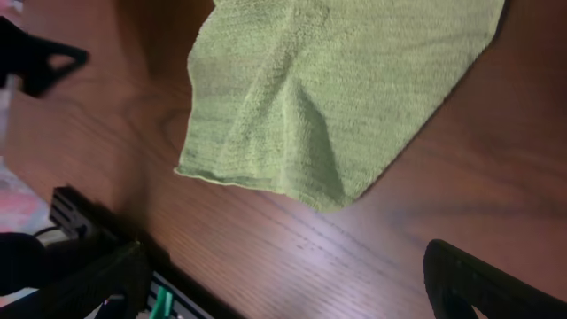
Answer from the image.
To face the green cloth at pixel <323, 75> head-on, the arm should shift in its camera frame up.
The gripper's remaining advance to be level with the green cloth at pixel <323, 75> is 194 mm.
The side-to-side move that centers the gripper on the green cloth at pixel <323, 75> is 37 mm right.
